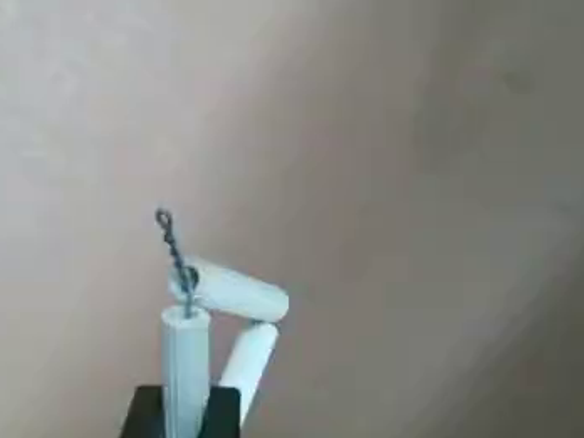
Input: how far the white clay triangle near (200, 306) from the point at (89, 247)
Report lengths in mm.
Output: 196mm
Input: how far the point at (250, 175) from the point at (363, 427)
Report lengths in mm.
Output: 153mm
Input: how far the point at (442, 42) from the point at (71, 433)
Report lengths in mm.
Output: 285mm
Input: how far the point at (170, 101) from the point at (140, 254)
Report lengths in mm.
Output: 80mm
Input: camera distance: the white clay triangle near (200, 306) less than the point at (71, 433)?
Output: yes
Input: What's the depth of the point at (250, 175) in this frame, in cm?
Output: 31.1cm
